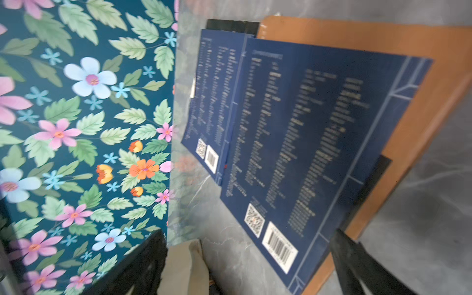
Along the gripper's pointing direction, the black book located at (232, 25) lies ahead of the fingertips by eighteen centimetres.
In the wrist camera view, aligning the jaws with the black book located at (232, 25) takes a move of one centimetre to the left and twelve centimetres up.
